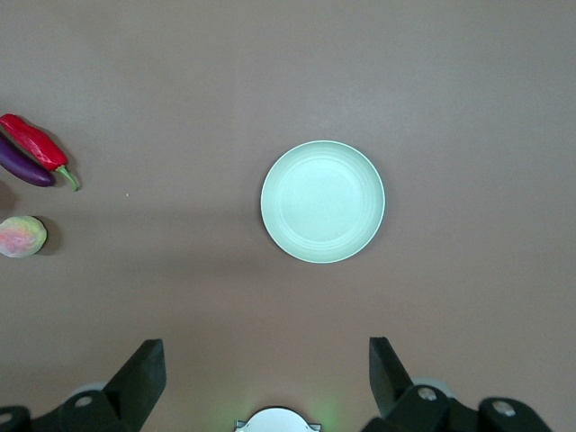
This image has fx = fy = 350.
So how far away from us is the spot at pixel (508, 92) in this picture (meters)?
About 0.617 m

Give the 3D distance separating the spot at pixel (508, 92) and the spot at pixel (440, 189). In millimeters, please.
About 206 mm

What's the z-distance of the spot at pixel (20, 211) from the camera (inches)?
About 26.3 in

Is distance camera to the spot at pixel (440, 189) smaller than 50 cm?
No

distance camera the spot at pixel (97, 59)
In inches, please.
About 24.4 in

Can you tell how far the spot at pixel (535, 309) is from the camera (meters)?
About 0.685 m

